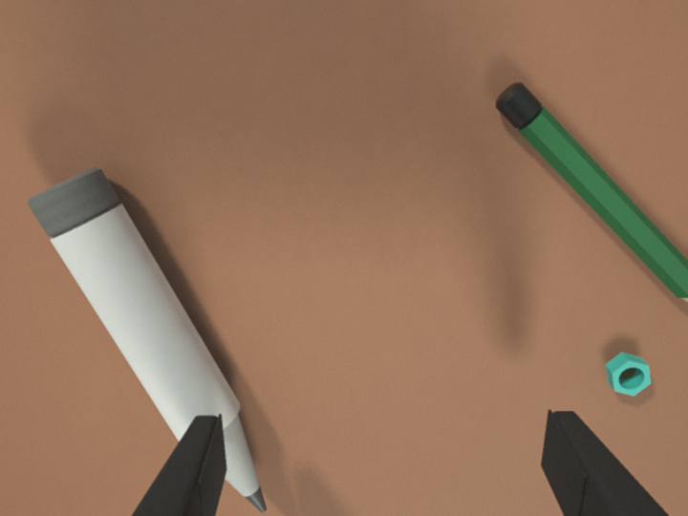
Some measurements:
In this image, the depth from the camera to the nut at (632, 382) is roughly 165 mm.
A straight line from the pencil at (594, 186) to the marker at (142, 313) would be 113 mm long.
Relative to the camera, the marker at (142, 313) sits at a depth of 145 mm.
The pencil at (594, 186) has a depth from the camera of 142 mm.
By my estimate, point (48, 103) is 147 mm from the camera.
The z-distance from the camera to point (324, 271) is 159 mm.
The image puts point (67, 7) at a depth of 140 mm.
